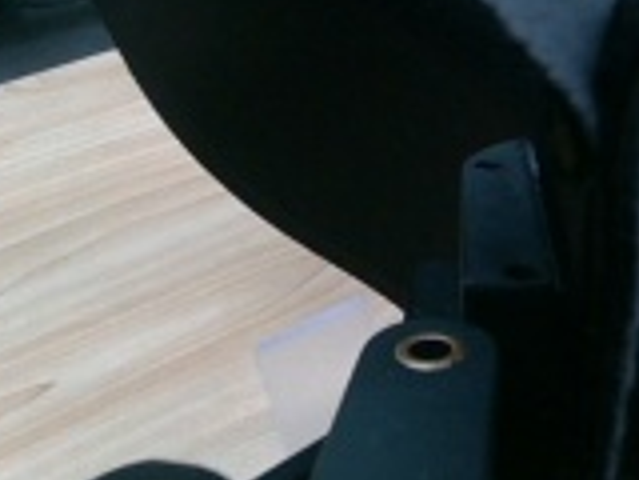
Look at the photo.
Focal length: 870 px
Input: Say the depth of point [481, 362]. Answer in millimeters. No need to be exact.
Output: 73
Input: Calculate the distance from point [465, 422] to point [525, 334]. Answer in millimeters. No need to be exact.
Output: 18
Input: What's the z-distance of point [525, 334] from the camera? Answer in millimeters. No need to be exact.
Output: 81
